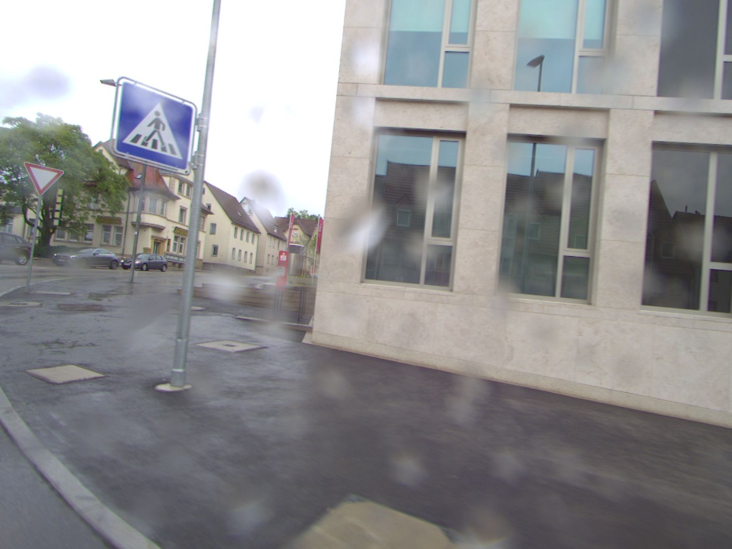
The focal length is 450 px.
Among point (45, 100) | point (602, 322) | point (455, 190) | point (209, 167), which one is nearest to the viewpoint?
point (45, 100)

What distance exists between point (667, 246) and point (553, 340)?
2.89 m

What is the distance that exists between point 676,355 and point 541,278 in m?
25.3

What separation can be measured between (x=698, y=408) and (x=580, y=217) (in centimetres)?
3027

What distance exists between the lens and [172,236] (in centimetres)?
5346

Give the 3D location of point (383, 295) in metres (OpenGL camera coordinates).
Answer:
(0.36, -0.42, -9.17)

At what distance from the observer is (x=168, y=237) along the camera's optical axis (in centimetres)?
5285

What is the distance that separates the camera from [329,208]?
946 cm

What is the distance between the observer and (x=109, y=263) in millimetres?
33426

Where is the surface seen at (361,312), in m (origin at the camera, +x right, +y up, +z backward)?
(-0.09, -0.74, -9.22)

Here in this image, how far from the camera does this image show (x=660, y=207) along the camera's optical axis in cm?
864

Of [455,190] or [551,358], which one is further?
[455,190]

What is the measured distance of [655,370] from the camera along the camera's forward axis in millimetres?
8192

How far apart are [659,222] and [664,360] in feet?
8.51

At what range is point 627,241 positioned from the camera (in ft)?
27.7

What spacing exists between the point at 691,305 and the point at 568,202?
3034 millimetres

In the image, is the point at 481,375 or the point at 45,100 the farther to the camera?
the point at 481,375

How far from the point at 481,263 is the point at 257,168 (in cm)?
499

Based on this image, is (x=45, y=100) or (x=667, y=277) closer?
(x=45, y=100)

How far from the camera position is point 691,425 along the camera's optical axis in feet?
24.7

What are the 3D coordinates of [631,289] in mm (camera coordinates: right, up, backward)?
(5083, -271, -8365)

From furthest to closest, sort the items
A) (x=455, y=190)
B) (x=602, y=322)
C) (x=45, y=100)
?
(x=455, y=190)
(x=602, y=322)
(x=45, y=100)

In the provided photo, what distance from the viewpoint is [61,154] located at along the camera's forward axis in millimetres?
4724
